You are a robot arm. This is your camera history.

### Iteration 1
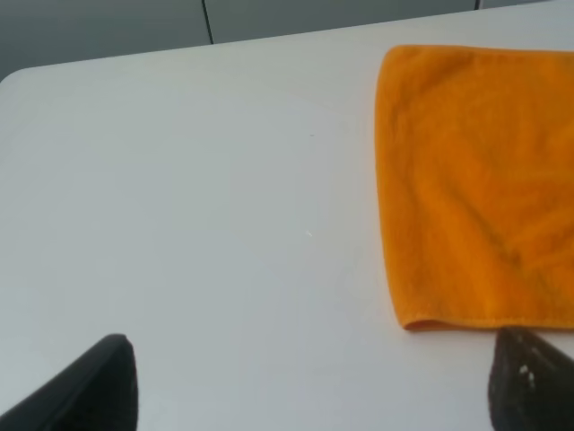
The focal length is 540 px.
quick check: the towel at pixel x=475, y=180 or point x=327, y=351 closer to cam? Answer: point x=327, y=351
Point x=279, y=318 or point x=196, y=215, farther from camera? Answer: point x=196, y=215

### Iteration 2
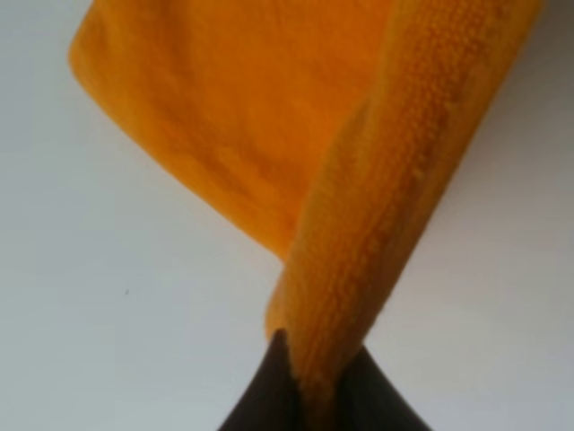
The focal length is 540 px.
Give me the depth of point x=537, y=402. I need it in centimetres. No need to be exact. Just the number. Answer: 22
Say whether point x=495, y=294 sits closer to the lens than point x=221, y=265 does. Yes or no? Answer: yes

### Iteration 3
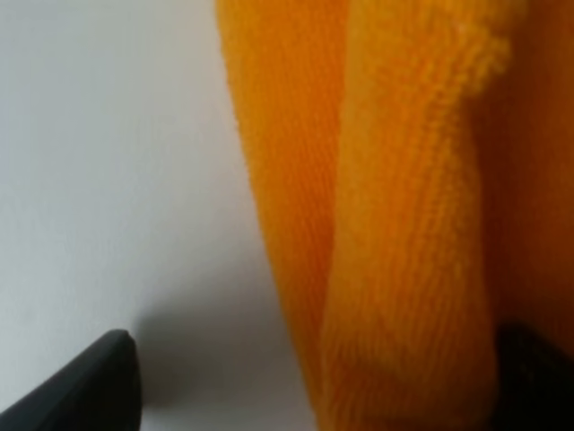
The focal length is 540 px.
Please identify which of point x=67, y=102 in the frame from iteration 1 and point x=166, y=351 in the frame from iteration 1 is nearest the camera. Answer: point x=166, y=351 in the frame from iteration 1

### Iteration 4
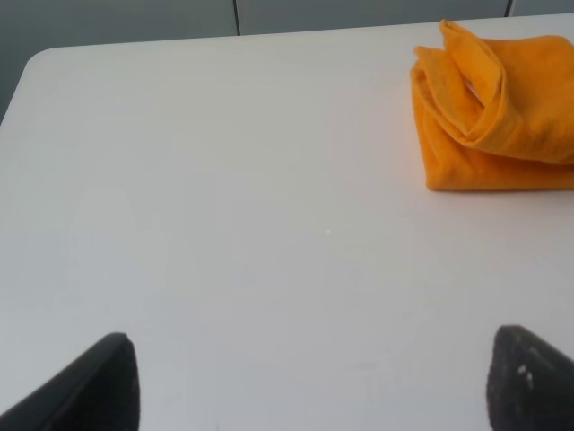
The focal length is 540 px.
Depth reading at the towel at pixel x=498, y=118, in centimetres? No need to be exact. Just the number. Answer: 43
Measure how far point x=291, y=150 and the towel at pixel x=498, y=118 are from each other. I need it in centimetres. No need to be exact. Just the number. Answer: 19
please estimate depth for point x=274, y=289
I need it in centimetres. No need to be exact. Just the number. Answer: 42
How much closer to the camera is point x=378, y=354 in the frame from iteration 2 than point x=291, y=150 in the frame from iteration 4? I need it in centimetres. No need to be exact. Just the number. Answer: 28
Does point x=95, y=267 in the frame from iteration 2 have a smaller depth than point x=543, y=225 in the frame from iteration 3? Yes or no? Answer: no
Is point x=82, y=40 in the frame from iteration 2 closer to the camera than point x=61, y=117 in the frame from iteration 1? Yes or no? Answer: yes
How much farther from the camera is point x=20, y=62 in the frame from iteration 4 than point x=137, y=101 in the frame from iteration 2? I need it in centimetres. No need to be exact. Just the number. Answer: 54
